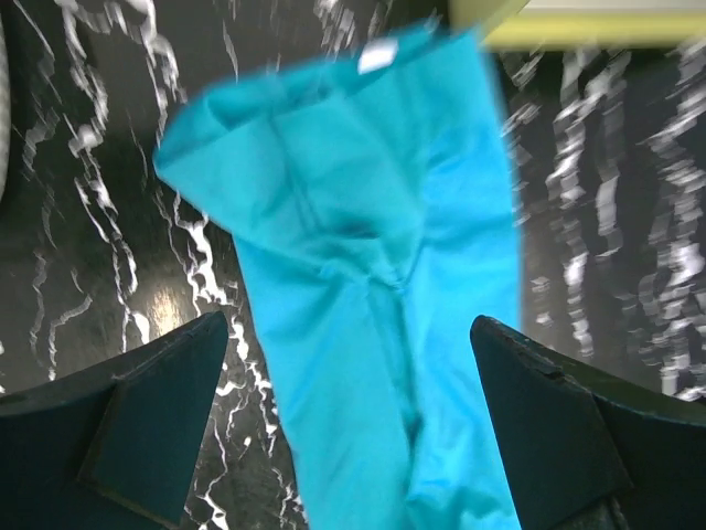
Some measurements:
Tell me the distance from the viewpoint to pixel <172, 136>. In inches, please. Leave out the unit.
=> 12.1
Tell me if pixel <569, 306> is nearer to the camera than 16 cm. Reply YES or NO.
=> NO
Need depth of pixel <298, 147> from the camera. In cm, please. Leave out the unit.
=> 31.3
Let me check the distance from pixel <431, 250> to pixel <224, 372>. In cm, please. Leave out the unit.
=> 19.4
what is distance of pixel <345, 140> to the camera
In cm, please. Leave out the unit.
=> 31.8
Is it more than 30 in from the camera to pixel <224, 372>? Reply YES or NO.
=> NO
